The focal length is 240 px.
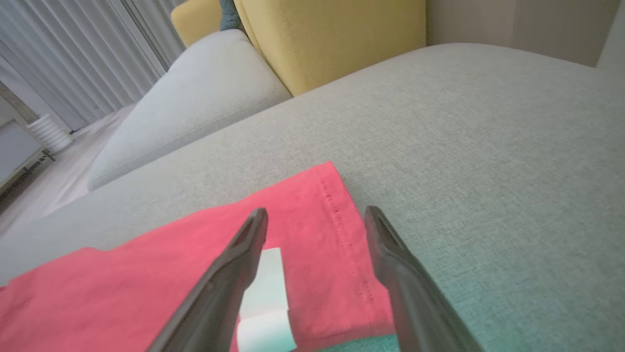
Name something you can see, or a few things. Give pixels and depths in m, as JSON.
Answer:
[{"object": "white label", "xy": [265, 288], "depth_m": 0.129}]

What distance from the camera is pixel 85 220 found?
0.294 metres

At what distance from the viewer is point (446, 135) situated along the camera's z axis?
7.98 inches

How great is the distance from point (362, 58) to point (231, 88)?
0.332 meters

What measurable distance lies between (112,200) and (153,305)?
0.246 m

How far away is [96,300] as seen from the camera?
0.152 meters

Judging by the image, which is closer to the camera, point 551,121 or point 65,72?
point 551,121

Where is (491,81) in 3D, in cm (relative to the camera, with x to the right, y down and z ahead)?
(18.8, -12.0, 24.6)

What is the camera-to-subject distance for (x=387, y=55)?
0.503 metres

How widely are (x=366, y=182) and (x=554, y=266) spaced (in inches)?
4.70

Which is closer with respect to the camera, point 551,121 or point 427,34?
point 551,121

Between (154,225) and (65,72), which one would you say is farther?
(65,72)

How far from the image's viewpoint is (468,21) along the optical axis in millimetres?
424

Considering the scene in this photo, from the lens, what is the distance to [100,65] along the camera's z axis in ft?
9.544

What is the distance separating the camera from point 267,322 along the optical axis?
11.5 cm

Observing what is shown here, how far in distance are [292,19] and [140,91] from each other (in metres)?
3.759

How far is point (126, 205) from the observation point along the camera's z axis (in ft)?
0.929

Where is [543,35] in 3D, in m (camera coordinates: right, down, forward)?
(0.380, -0.262, 0.371)
